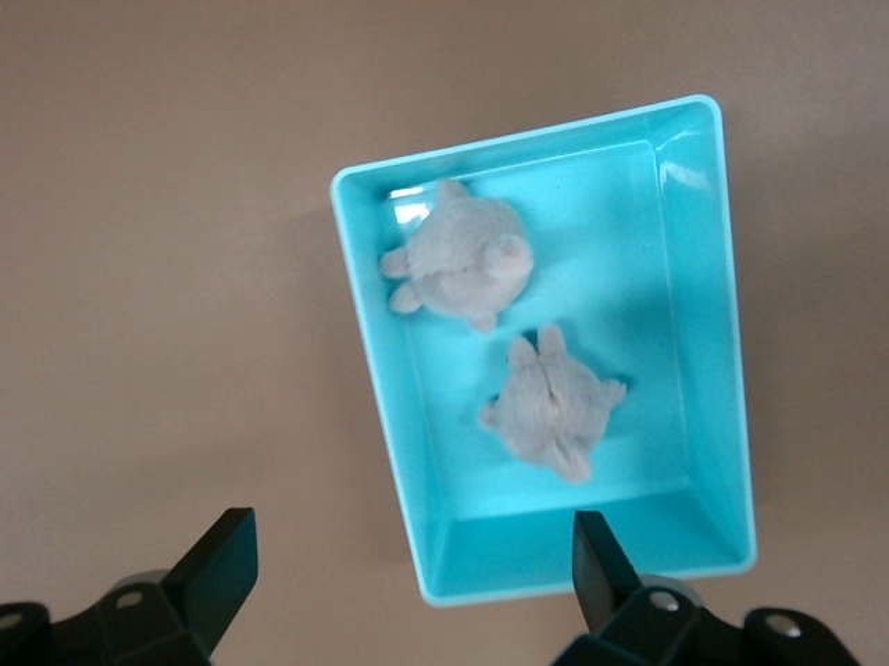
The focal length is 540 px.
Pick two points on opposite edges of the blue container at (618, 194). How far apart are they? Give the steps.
Real span ≈ 24.6 cm
Opposite edges: (379, 404), (738, 329)
Span in the image = sqrt((738 - 379)^2 + (404 - 329)^2) = 367 px
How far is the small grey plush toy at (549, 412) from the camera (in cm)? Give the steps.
Real span ≈ 8.6 cm
Opposite edges: (527, 461), (574, 360)
Span in the image = sqrt((574 - 527)^2 + (461 - 360)^2) = 111 px
Distance from the camera = focal length * real span / span in the image = 540 * 8.6 / 111 = 41.8 cm
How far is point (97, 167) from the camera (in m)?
0.452
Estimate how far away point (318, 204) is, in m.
0.446
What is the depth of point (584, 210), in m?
0.432
